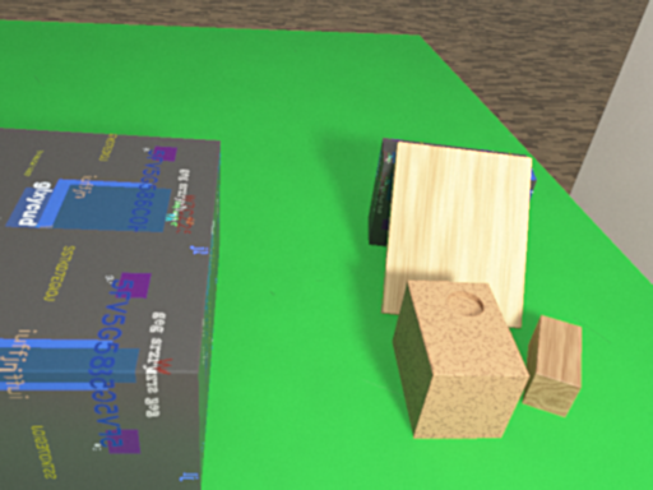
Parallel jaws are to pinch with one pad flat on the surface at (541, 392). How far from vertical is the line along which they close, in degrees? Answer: 90
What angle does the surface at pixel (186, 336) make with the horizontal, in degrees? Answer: 0
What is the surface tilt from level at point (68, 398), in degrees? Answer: 90
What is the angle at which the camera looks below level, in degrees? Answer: 37
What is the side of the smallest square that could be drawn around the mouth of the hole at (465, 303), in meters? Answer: 0.021
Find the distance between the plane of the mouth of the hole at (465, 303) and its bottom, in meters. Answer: 0.004
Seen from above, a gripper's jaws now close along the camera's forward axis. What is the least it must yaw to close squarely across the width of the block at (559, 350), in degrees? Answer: 71
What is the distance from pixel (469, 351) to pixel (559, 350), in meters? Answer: 0.074
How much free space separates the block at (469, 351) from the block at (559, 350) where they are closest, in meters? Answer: 0.020
